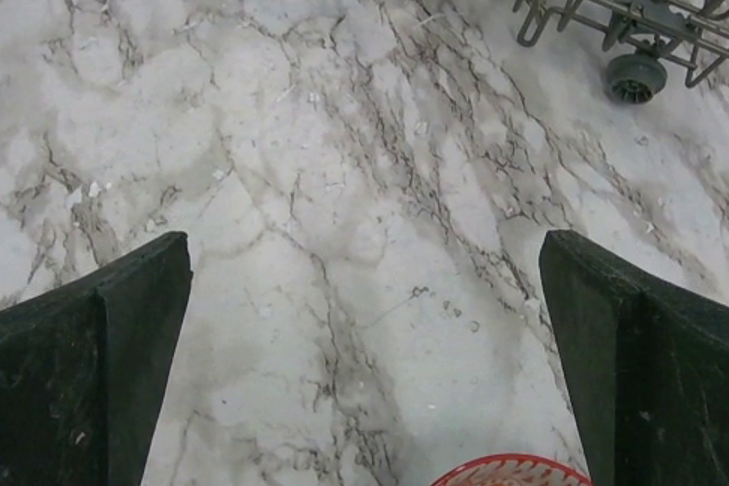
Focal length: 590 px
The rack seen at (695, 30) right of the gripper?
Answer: yes
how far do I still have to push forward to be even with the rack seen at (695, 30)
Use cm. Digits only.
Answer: 17.0
